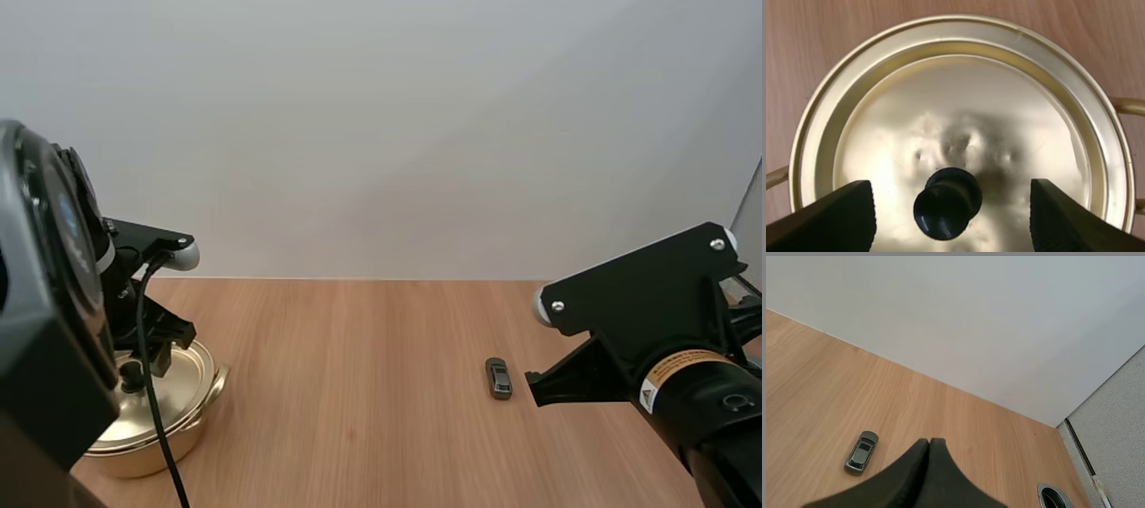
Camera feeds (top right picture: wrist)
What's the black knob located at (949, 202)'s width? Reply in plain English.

Maybe 0.024 m.

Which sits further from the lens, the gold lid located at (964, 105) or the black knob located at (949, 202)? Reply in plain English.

The gold lid.

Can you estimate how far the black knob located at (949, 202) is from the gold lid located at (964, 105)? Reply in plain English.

Close to 0.053 m.

